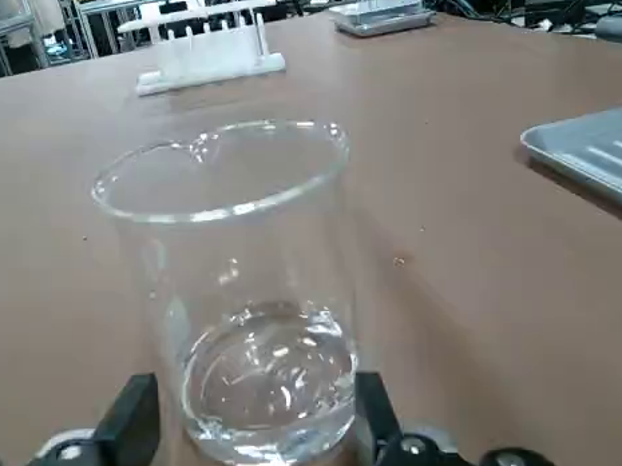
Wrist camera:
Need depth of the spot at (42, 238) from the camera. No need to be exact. The camera is 358 mm from the spot at (42, 238).
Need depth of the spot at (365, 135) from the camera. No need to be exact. The camera is 447 mm from the spot at (365, 135).
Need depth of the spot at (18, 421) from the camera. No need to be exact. The camera is 207 mm from the spot at (18, 421).
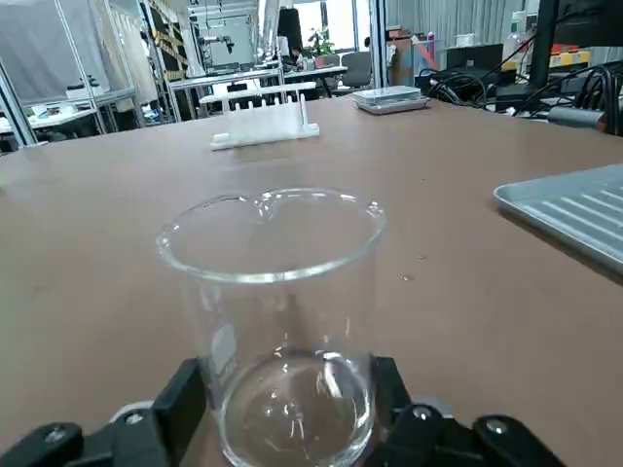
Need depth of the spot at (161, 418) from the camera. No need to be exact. The camera is 108 mm from the spot at (161, 418).
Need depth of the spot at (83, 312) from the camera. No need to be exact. The camera is 276 mm from the spot at (83, 312).
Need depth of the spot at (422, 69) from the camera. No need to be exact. The camera is 1142 mm from the spot at (422, 69).
